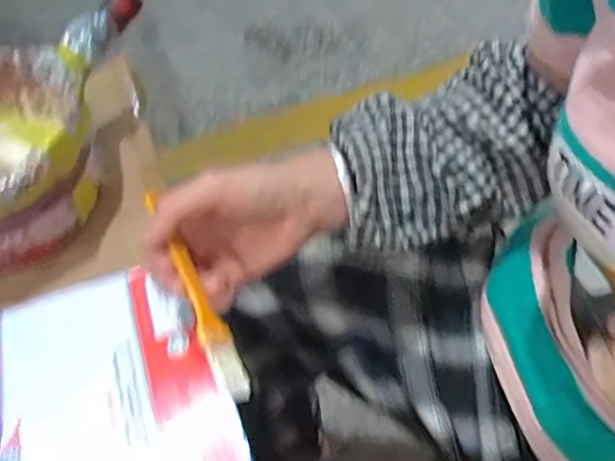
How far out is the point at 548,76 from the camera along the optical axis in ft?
1.113

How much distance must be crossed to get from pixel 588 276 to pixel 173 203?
0.798 ft

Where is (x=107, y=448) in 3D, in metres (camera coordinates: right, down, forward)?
(-0.132, 0.144, 0.355)

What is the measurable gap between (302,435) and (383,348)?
285 mm

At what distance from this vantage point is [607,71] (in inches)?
8.14

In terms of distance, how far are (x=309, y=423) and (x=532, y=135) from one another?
0.477 m

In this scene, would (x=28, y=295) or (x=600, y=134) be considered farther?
(x=28, y=295)

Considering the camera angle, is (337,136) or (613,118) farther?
(337,136)

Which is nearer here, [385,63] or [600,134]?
[600,134]

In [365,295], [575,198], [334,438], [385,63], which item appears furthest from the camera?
[385,63]

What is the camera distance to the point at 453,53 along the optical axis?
187.2cm

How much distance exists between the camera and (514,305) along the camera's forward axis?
0.399 metres

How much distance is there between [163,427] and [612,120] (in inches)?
12.58

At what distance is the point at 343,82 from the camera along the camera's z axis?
173.8cm

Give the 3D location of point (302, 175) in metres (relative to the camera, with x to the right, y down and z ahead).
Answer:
(-0.003, -0.036, 0.353)

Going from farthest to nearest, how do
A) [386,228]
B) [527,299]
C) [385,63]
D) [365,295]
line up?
[385,63]
[365,295]
[527,299]
[386,228]

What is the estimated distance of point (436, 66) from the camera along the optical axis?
1.832 metres

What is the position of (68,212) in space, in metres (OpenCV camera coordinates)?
(-0.218, -0.016, 0.492)

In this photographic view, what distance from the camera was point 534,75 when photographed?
0.347m

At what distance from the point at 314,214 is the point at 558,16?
17.5 cm

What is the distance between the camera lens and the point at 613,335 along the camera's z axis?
0.922ft

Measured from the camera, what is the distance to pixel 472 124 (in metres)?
0.359

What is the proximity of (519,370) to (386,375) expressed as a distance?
0.381ft
